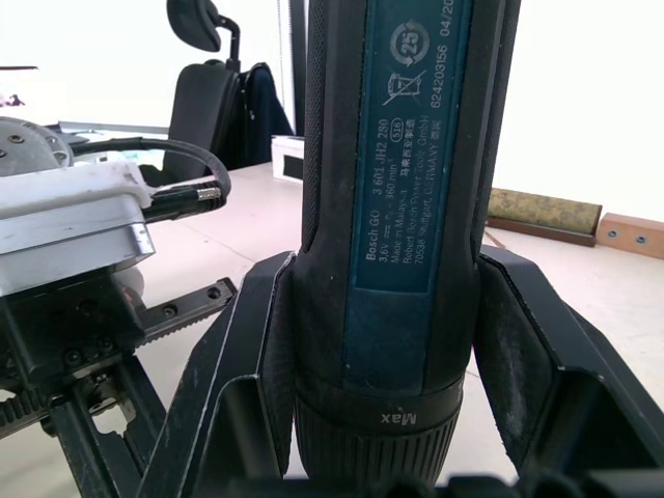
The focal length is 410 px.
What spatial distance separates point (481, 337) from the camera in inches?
3.18

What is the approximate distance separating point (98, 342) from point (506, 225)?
0.521 metres

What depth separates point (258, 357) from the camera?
61 millimetres

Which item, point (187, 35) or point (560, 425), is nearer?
point (560, 425)

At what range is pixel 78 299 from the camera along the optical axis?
132 millimetres

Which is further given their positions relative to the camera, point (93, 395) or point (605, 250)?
point (605, 250)

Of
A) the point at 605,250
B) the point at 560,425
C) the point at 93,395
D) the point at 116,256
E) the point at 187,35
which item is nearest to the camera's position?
the point at 560,425

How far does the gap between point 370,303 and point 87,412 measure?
4.28 inches

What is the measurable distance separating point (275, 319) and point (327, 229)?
0.059ft

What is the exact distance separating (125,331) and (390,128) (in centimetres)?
11.5

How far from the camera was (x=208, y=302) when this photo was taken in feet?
0.493

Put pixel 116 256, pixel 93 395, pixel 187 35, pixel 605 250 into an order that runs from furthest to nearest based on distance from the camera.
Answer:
1. pixel 187 35
2. pixel 605 250
3. pixel 93 395
4. pixel 116 256

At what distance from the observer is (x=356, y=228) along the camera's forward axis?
0.070 m

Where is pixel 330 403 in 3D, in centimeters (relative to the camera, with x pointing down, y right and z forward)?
(3.2, 0.0, 8.3)

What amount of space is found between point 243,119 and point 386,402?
36.54 inches

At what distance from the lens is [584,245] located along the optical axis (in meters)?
0.500

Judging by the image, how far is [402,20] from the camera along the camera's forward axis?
61 millimetres

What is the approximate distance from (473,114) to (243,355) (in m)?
0.052

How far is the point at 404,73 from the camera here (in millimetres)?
62

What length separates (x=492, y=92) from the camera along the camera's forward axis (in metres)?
0.066

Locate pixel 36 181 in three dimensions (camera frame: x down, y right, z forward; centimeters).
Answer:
(-1.5, -6.7, 9.1)

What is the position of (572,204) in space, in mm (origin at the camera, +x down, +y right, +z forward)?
(-52, 304, 510)

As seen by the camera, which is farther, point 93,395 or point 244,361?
point 93,395
